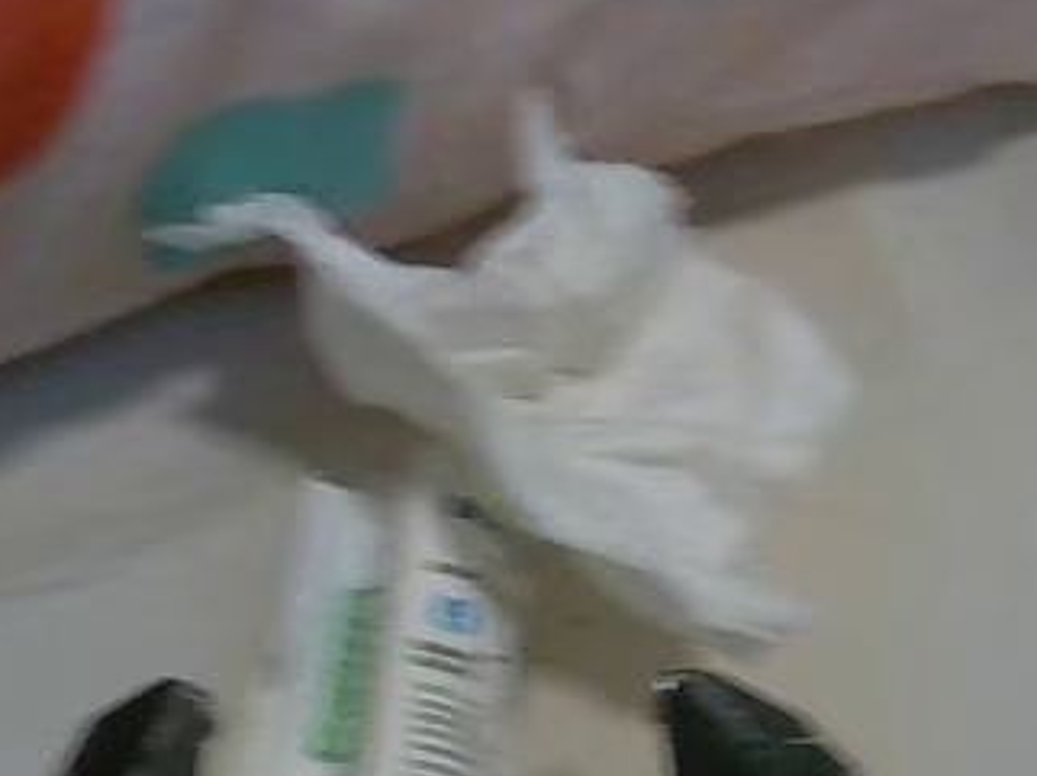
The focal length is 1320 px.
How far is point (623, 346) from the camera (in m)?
0.183
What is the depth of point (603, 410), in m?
0.180
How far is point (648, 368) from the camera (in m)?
0.183
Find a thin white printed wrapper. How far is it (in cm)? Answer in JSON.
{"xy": [623, 388], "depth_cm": 18.1}
